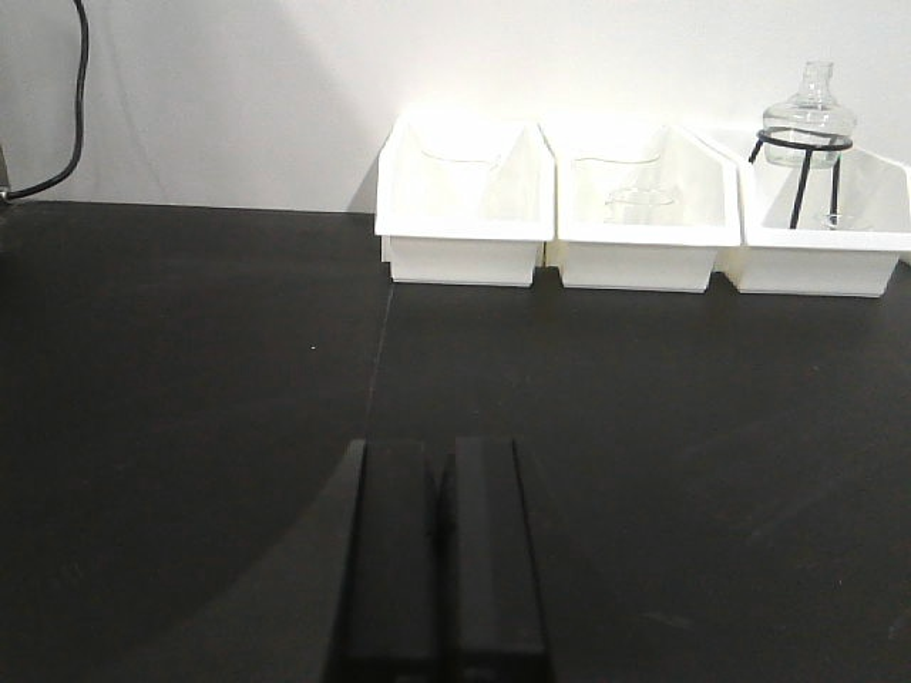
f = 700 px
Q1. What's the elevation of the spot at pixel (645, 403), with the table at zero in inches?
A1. about 0.0 inches

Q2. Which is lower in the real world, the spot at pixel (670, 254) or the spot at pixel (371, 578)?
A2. the spot at pixel (670, 254)

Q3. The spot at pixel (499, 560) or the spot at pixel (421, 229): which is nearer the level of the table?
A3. the spot at pixel (421, 229)

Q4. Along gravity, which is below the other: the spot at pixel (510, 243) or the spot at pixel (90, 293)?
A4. the spot at pixel (90, 293)

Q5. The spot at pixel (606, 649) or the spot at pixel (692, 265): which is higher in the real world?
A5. the spot at pixel (606, 649)

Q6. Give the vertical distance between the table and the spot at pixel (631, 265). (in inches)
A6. about 1.0 inches

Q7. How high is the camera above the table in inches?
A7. about 10.0 inches

